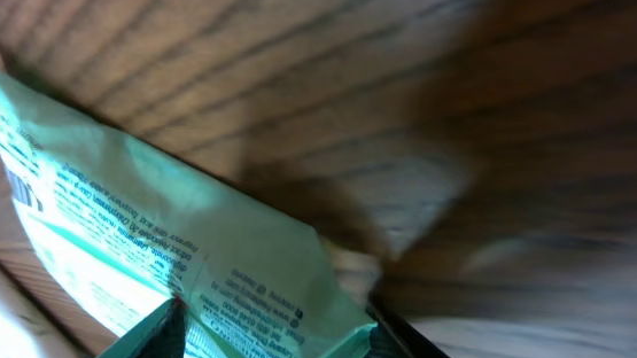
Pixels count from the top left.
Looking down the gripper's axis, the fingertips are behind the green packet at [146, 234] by 13 millimetres.
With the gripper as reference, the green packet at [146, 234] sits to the left.
